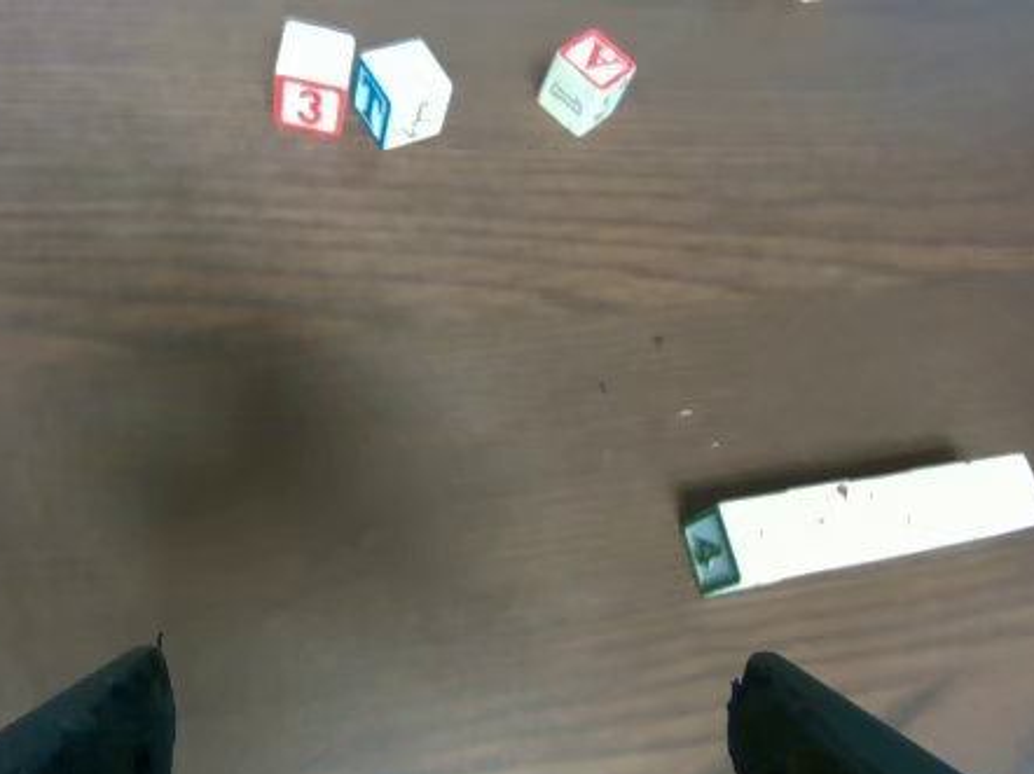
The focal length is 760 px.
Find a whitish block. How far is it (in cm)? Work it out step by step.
Position in the image: (826, 527)
Edges: (858, 481), (875, 561)
Size in the image = √((875 - 858)² + (561 - 481)²) = 82 px
Actual size ≈ 3.1 cm
Distance = focal length × actual size / size in the image = 760 × 3.1 / 82 = 28.7 cm
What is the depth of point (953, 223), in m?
0.406
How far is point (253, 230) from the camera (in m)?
0.306
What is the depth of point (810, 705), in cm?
7.8
